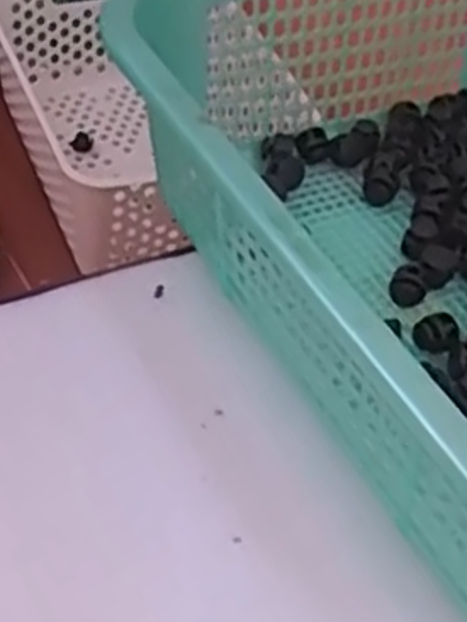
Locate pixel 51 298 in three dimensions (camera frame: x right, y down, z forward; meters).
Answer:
(-0.083, -0.006, 0.443)

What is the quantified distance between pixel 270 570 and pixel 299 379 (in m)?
0.085

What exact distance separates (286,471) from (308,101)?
9.15 inches

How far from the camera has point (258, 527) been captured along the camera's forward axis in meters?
0.378

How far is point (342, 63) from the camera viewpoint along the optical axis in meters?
0.549

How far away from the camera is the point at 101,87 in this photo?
3.216 ft

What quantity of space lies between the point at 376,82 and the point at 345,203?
0.088 m

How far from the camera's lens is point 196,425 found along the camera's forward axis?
1.324ft

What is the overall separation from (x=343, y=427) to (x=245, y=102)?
205 mm

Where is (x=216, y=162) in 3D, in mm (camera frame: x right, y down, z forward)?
(-7, -54, 367)

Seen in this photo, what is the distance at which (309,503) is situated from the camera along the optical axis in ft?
1.268

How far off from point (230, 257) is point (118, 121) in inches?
21.50

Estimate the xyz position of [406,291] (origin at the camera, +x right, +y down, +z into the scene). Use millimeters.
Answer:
(78, -8, 458)

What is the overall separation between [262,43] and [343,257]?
0.119 m

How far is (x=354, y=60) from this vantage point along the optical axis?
552mm

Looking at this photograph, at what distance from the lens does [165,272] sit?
1.542ft

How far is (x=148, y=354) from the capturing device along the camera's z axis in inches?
16.74

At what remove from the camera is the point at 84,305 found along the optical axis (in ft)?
1.441
